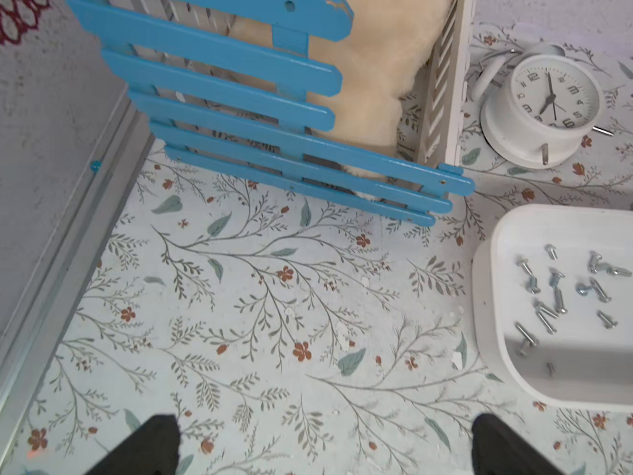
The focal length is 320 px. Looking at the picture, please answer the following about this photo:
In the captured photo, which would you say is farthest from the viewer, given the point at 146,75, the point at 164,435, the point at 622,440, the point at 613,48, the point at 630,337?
the point at 613,48

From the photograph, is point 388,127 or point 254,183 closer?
point 388,127

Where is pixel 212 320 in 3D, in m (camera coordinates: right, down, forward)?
(-0.103, 0.078, 0.323)

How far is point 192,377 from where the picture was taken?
0.307 metres

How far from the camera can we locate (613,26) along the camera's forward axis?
417mm

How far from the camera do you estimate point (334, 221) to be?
354 mm

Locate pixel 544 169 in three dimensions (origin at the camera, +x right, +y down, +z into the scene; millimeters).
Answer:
(270, -75, 368)

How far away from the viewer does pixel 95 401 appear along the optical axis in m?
0.302

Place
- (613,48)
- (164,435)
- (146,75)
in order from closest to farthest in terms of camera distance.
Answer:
(164,435)
(146,75)
(613,48)

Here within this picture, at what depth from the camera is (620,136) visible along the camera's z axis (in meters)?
0.376

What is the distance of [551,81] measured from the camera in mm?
350

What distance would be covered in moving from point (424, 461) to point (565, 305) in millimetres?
210

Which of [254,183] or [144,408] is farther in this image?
[254,183]

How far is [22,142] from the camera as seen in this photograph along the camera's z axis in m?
0.353

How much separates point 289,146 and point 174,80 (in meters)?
0.095

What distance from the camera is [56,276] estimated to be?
0.347 meters

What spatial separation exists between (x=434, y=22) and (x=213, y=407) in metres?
0.399

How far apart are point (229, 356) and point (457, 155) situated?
0.270 metres

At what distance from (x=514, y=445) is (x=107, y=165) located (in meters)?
0.454

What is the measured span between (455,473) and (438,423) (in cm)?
4.1

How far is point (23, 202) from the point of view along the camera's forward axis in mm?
364

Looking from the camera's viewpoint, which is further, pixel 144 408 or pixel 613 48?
pixel 613 48

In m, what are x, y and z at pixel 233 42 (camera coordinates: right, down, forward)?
(-0.050, -0.110, 0.201)
